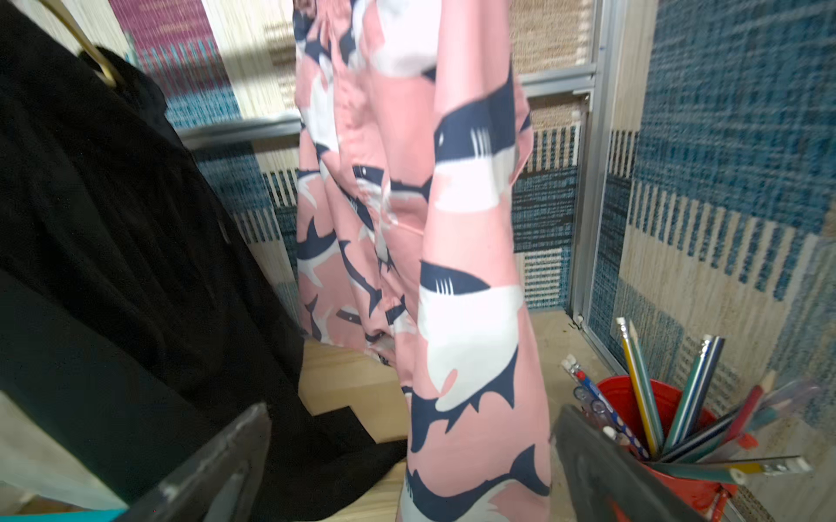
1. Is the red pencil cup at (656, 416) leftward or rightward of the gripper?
Going by the photo, right.
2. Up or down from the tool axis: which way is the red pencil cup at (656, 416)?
Go down.
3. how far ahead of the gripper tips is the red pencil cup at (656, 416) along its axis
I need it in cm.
Approximately 11.9 cm.
